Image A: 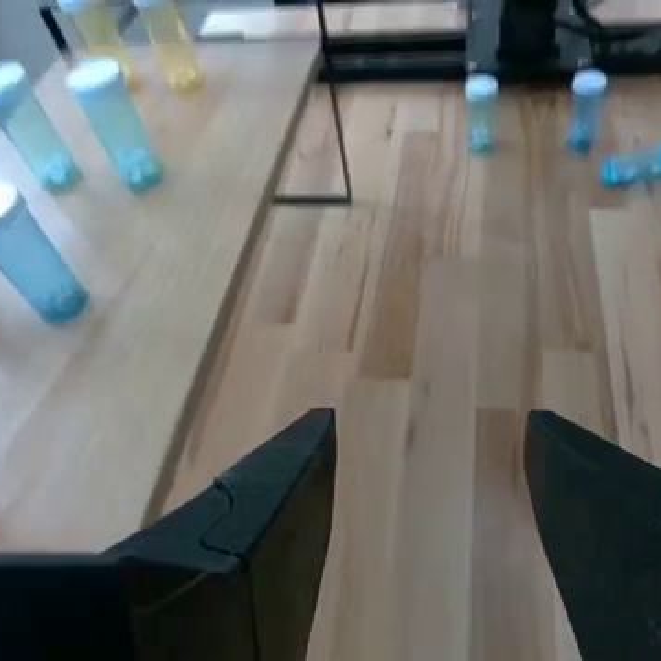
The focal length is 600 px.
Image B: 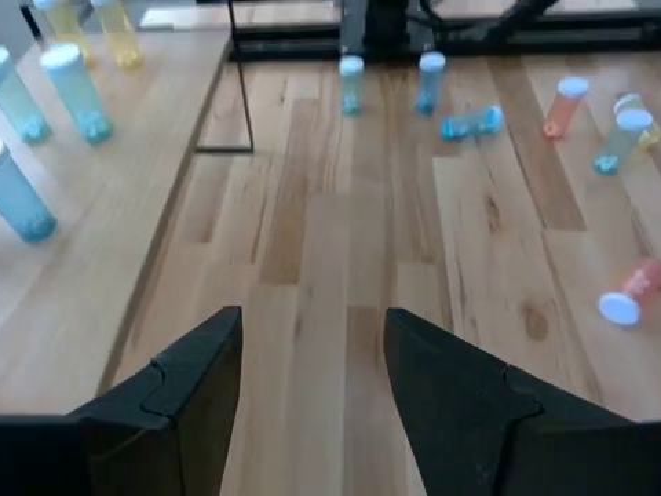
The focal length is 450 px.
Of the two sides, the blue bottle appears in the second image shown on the left.
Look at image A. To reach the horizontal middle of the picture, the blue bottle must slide right.
